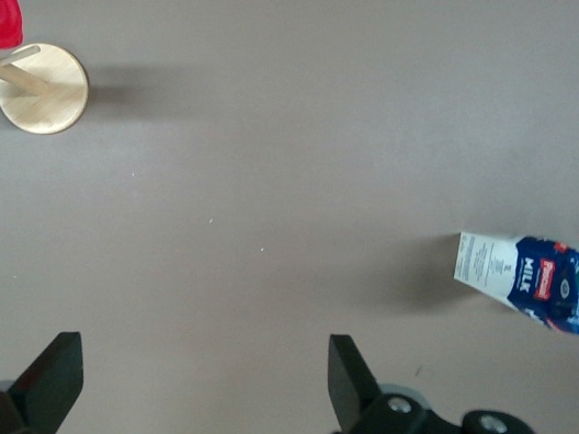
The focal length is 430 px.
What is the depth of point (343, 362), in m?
0.129
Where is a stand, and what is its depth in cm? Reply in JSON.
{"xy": [42, 90], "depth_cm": 58.2}
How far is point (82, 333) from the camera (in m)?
0.625
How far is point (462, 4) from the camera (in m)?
0.605
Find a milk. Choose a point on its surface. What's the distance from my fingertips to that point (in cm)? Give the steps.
Where the fingertips would meet: pixel (204, 360), depth ≈ 16.4 cm
Milk: pixel (519, 282), depth ≈ 50.9 cm
Forward = object depth - fingertip depth = 50.9 - 16.4 = 34.5 cm
Right of the fingertips ≈ 35.8 cm
Down from the fingertips ≈ 3.7 cm
Straight-line distance = √(forward² + right² + down²) = √(34.5² + 35.8² + 3.7²) = 49.9 cm
